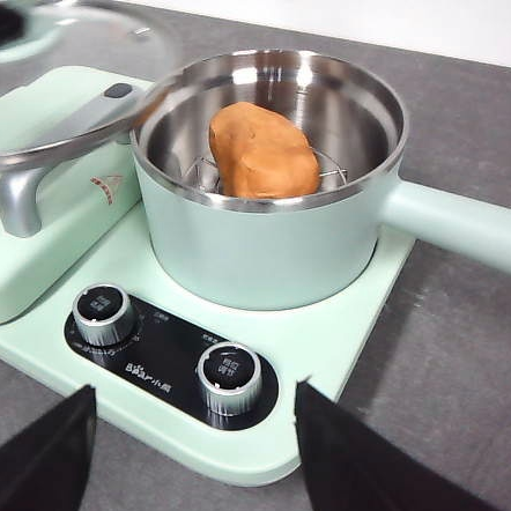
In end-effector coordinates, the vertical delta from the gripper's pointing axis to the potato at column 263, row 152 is 0.032 m up.
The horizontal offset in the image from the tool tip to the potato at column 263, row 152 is 0.039 m right.
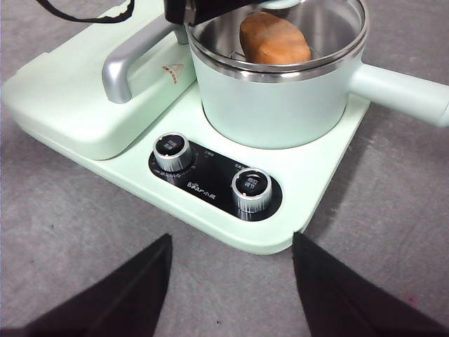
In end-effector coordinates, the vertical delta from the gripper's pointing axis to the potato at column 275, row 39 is 0.076 m up.
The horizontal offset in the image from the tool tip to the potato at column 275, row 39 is 0.038 m right.
